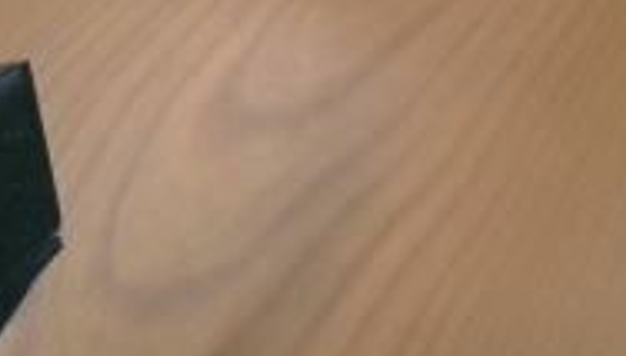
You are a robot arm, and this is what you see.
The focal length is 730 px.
the depth at the spot at pixel (391, 74)? Report lengths in cm. Leave out the unit.

20.6

What is the distance between the camera and the spot at pixel (571, 254)? Report lengths in cm. Leave out the unit.

19.2

Distance from the spot at pixel (331, 164) to the spot at pixel (434, 58)? Report lengths in cm. Leave out the unit.

4.7

How far off is the spot at pixel (248, 8) from whoever took this picture? Report lengths in cm. Leave out the unit.

20.9

Find the distance between the spot at pixel (391, 74) and the spot at pixel (357, 71). Report lengths in cm. Leave out the unit.

1.0

